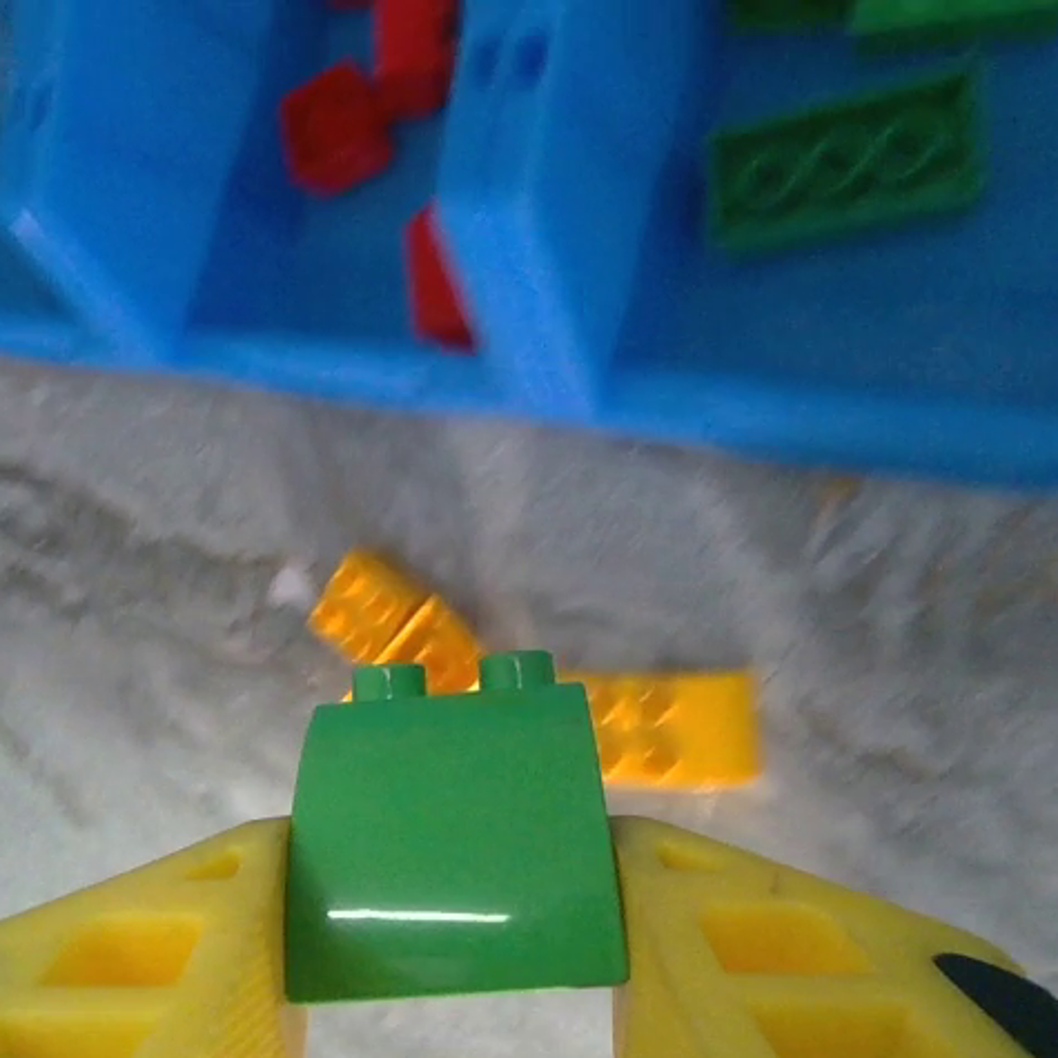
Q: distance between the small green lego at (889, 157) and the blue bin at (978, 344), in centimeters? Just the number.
5.4

